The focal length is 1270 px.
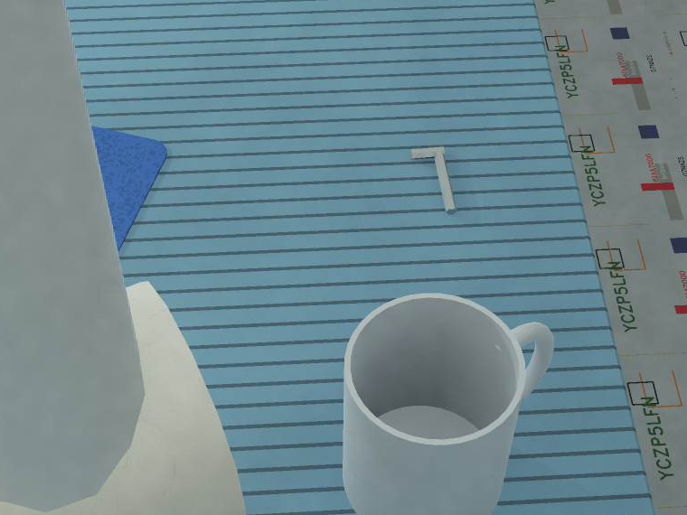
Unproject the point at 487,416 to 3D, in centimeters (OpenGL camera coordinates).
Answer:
(7.9, -8.7, -69.6)

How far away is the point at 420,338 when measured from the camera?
67.2 centimetres

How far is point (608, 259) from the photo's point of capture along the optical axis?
1.92 metres

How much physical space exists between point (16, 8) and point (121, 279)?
139mm

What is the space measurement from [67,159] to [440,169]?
505mm

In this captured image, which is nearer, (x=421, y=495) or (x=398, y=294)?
(x=421, y=495)

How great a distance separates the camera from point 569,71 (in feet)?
7.14

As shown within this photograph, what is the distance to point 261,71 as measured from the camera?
2.950 feet

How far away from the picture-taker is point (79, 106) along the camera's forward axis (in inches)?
13.86

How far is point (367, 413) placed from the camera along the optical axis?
0.60 metres

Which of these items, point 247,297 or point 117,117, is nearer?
point 247,297

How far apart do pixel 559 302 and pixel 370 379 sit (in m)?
0.16

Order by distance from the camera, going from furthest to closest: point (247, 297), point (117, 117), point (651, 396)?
point (651, 396), point (117, 117), point (247, 297)

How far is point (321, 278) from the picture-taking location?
0.79 m

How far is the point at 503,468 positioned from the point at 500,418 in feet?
0.20

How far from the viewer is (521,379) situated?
0.61 metres

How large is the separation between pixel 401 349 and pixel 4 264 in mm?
349

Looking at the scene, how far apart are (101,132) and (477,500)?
37.5 cm

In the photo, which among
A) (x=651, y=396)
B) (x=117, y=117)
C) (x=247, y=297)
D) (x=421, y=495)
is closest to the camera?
(x=421, y=495)

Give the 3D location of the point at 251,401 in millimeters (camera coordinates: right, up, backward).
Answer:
(-53, -83, -730)

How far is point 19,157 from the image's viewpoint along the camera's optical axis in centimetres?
33.1

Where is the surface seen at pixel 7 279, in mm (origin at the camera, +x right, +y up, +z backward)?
(-94, -6, -358)
